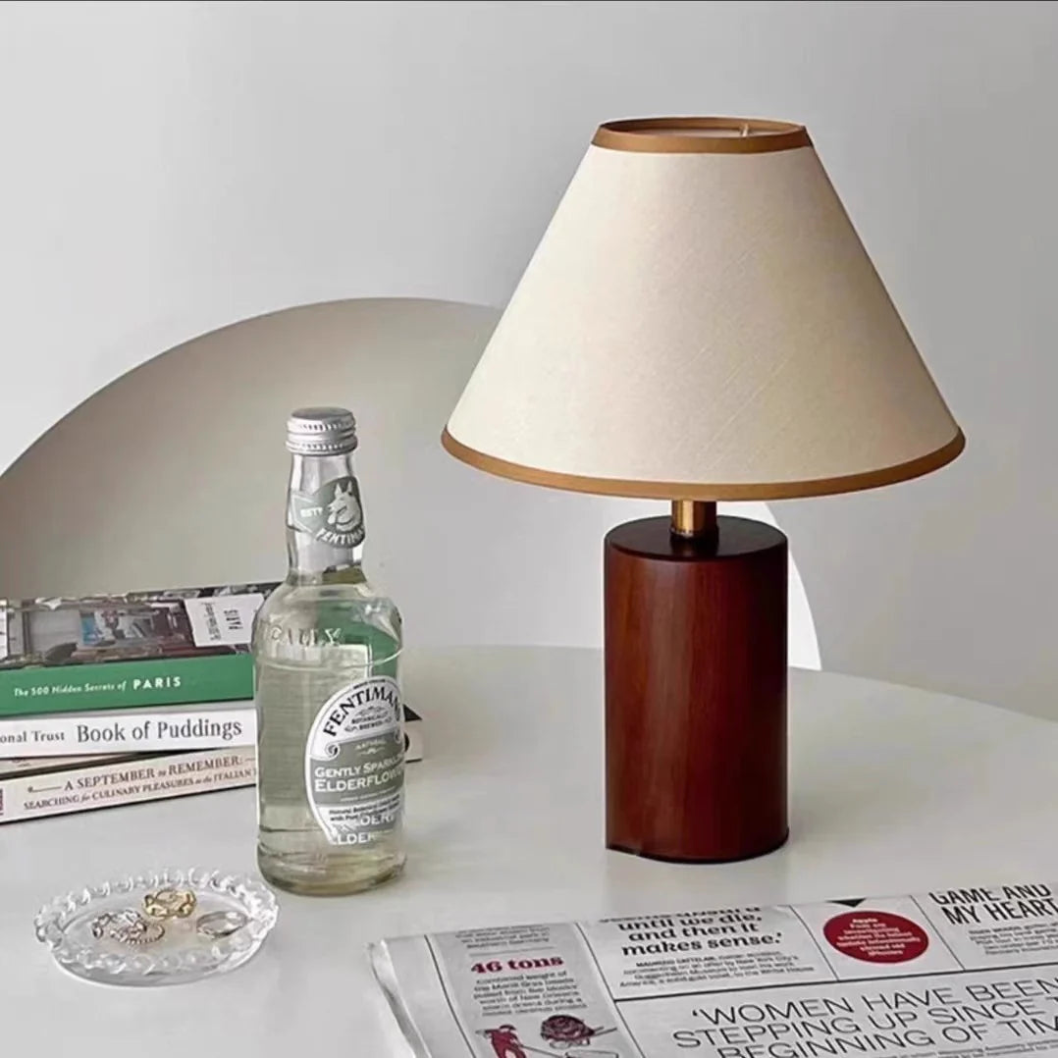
<question>wondering how long the gold trim on lampshade bottom located at 708,491 is</question>
<answer>21cm</answer>
<question>What would you say the width of the glass bottle is?</question>
<answer>6cm</answer>
<question>Check whether the width of the wooden cylindrical lamp base is under 4.2cm. Answer yes or no.</question>
<answer>no</answer>
<question>Based on this photo, what's the distance between the silver bottle cap located at 321,432 and the scalloped glass tray located at 178,935?</question>
<answer>22cm</answer>
<question>I'd like to know the width of the table lamp.</question>
<answer>22cm</answer>
<question>What is the maximum extent of the glass bottle?</question>
<answer>21cm</answer>
<question>How long is the silver bottle cap at its longest point?</question>
<answer>3cm</answer>
